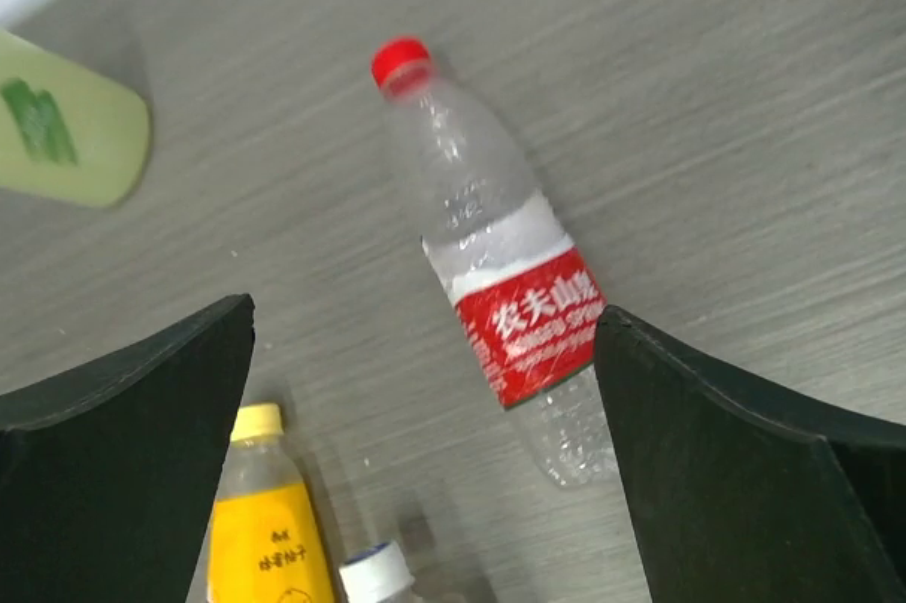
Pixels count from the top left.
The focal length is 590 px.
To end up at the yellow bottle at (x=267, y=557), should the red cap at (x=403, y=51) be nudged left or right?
Left
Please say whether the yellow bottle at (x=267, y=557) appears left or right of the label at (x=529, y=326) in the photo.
Left
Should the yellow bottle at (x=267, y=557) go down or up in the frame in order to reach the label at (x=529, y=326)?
Up
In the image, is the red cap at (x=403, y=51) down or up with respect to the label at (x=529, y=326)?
Up
